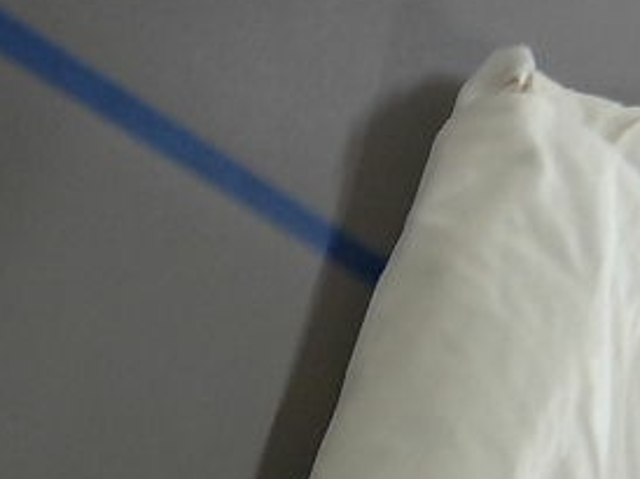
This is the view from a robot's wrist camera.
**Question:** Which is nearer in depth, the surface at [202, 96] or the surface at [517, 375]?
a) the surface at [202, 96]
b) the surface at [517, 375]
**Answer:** a)

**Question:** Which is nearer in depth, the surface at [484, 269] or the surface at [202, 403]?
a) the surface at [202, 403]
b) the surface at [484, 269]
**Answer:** a)

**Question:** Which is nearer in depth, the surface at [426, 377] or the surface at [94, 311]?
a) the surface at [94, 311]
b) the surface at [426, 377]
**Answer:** a)

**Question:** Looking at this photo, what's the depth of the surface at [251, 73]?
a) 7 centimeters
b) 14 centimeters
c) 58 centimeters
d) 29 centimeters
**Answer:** d)

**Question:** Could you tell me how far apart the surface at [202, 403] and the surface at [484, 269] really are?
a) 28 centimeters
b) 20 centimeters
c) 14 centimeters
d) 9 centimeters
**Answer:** d)

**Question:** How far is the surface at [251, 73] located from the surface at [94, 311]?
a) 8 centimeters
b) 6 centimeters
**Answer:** a)

